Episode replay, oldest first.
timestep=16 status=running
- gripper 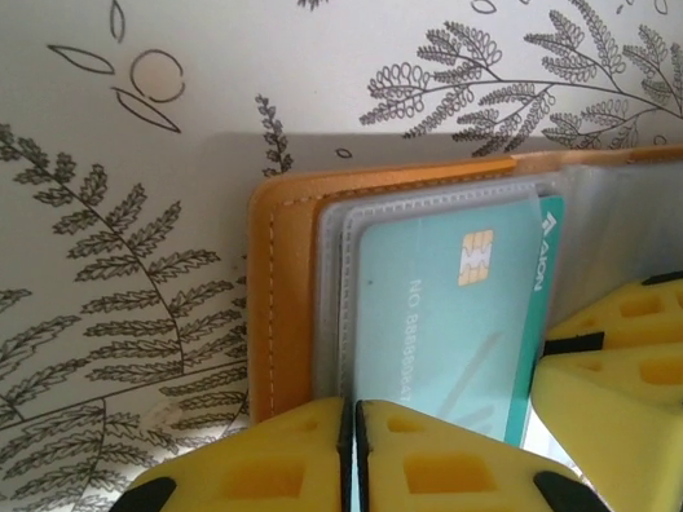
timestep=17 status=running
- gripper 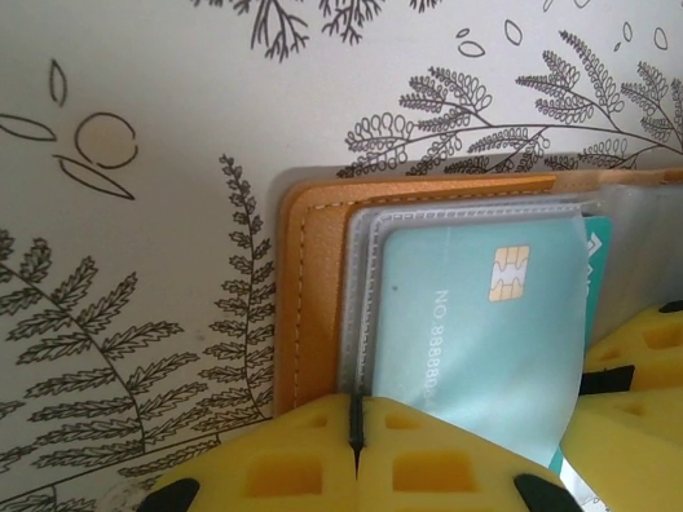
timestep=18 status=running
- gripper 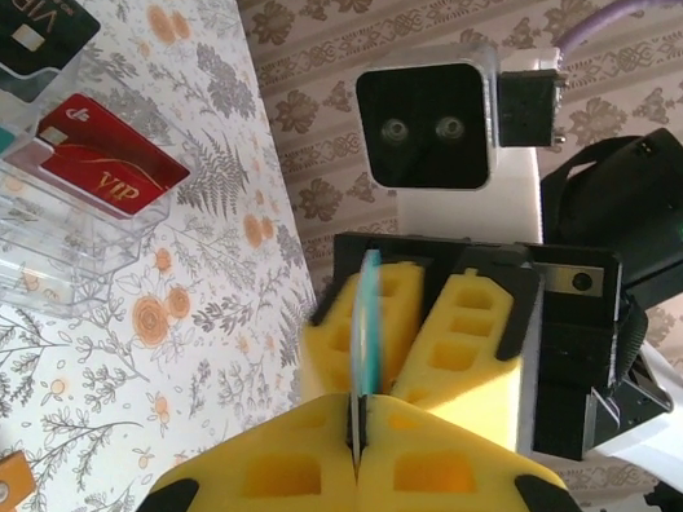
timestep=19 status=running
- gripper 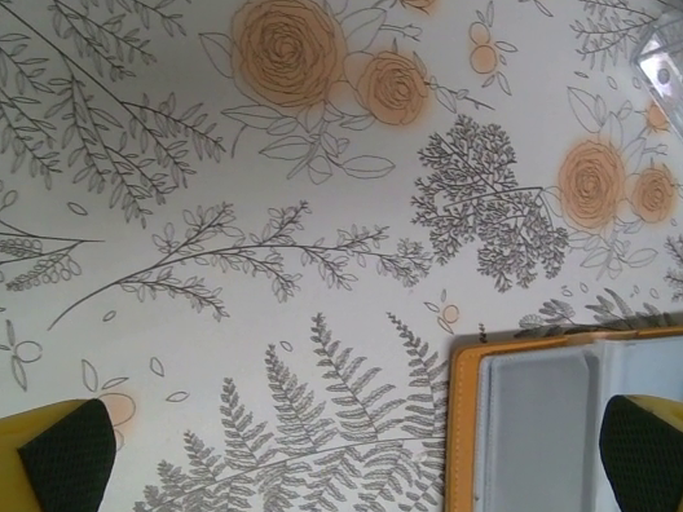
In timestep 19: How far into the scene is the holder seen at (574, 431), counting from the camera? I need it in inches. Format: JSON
{"answer_in": 9}
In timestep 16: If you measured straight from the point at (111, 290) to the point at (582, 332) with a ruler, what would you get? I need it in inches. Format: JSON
{"answer_in": 4}
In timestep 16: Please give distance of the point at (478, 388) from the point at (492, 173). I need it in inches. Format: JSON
{"answer_in": 2}
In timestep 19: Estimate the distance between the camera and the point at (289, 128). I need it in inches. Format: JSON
{"answer_in": 7}
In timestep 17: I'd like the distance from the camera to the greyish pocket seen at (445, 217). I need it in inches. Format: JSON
{"answer_in": 4}
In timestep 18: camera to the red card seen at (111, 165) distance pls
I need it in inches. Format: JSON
{"answer_in": 11}
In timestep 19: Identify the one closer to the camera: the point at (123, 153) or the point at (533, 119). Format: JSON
{"answer": "point at (123, 153)"}
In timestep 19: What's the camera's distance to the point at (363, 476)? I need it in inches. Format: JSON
{"answer_in": 8}
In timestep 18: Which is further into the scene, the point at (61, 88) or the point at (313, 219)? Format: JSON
{"answer": "point at (313, 219)"}
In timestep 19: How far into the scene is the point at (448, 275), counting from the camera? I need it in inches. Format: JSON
{"answer_in": 8}
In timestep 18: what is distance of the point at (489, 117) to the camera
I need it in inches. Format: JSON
{"answer_in": 6}
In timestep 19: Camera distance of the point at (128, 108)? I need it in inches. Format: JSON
{"answer_in": 6}
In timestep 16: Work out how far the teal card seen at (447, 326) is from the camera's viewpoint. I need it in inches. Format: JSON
{"answer_in": 4}
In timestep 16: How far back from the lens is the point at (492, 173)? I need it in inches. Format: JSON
{"answer_in": 4}
